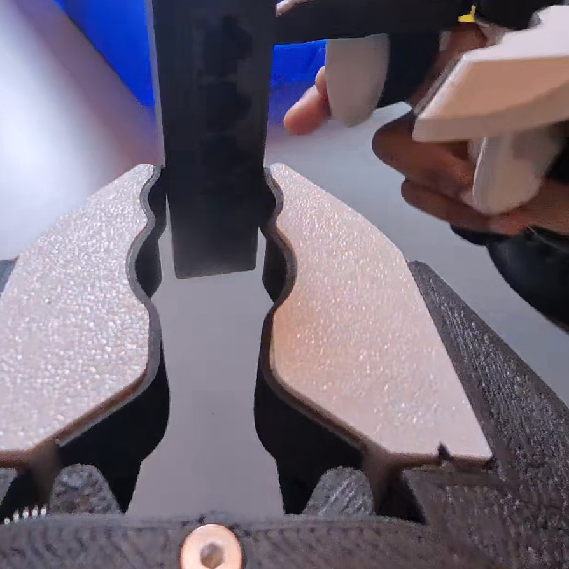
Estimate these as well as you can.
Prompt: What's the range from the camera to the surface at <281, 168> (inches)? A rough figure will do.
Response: About 5in from the camera.

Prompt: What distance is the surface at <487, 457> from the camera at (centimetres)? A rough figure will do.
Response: Roughly 7cm.

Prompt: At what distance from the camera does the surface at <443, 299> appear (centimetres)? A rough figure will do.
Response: I'd say 9cm.

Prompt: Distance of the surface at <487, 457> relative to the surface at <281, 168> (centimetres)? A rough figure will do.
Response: The distance is about 7cm.

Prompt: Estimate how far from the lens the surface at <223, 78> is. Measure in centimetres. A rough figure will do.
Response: 10cm from the camera.

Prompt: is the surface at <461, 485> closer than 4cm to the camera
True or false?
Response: False

